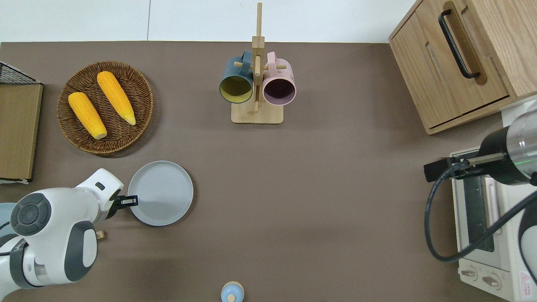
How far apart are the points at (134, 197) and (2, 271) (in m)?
0.284
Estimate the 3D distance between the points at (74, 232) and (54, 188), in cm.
8.8
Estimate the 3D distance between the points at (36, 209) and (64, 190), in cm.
6.5
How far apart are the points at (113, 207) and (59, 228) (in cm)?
18.1
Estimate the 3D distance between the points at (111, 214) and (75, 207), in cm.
15.9
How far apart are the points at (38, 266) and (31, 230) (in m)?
0.073
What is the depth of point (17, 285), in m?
0.511
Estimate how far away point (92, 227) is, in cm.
56.7
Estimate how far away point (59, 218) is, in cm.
50.1
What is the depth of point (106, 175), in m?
0.642
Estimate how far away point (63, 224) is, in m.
0.510
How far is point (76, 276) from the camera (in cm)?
52.5
